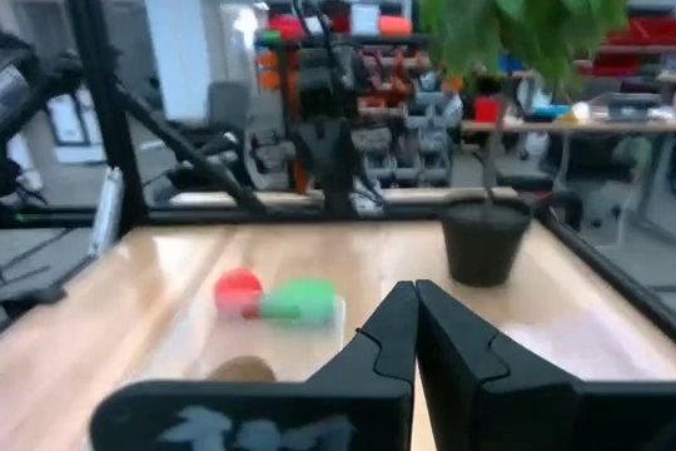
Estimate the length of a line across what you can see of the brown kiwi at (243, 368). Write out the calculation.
Actual span ≈ 4.7 cm
Edge pixels: (215, 368), (271, 368)
Span in pixels = 271 - 215 = 56 px
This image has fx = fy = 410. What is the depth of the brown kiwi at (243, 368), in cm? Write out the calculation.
Distance from the camera = focal length × actual span / span in pixels = 410 × 4.7 / 56 = 34.4 cm
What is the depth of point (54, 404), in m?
0.346
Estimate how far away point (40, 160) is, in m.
3.696
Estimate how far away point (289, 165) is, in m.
0.544
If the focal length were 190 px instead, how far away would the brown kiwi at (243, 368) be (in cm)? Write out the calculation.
Distance from the camera = focal length × actual span / span in pixels = 190 × 4.7 / 56 = 15.9 cm
